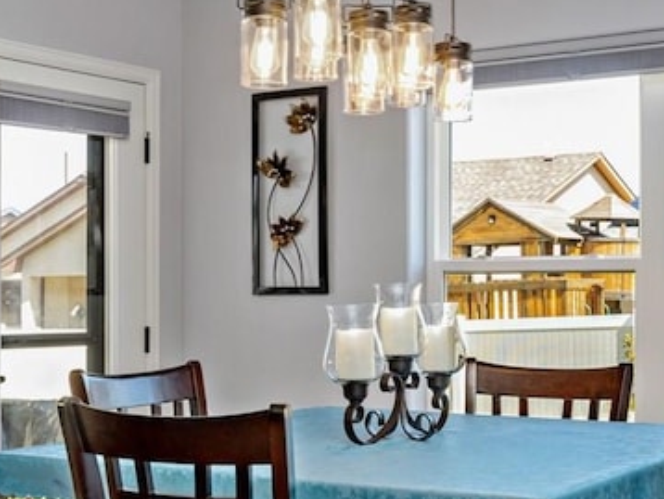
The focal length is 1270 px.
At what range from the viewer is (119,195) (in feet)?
15.8

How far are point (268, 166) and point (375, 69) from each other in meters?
2.01

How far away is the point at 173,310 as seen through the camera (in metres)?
5.03

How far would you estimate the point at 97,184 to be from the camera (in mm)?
4778

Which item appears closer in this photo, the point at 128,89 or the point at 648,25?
the point at 648,25

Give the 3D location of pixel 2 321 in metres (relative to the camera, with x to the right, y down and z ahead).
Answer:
(-1.12, 0.25, 4.38)

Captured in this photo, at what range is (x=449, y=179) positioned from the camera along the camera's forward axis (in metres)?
4.53

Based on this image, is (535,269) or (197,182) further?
(197,182)

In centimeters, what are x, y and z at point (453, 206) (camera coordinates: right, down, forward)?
(43, -15, 453)

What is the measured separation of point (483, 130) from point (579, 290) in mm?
682

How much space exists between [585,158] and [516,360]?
0.72 m

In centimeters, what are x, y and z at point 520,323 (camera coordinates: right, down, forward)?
(64, 25, 430)

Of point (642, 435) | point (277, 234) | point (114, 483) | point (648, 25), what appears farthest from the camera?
point (277, 234)

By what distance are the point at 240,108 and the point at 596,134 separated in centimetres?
145

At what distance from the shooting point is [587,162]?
4.21m

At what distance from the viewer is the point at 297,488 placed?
2.32m

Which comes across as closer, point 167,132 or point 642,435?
point 642,435

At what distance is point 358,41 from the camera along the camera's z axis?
9.37 feet

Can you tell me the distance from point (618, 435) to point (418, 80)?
3.10 ft

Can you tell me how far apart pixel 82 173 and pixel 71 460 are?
2.48 meters

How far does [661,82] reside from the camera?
402 centimetres

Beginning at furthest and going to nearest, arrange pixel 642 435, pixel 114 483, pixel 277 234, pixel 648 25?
pixel 277 234, pixel 648 25, pixel 642 435, pixel 114 483

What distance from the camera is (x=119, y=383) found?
10.5 feet
